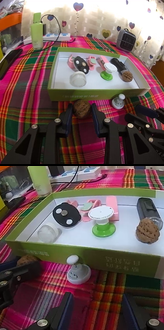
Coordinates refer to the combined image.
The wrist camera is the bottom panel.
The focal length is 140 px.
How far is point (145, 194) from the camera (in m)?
0.20
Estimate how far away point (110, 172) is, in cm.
40.4
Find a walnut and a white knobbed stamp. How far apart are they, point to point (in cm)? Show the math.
Walnut: at (148, 232), depth: about 14.9 cm
White knobbed stamp: at (78, 273), depth: about 13.8 cm
Gap across the image: about 8.8 cm
Depth gap = 14.9 - 13.8 = 1.1 cm
Distance = sqrt(gap across the image^2 + depth gap^2) = sqrt(8.8^2 + 1.1^2) = 8.9 cm
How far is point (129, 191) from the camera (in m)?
0.21
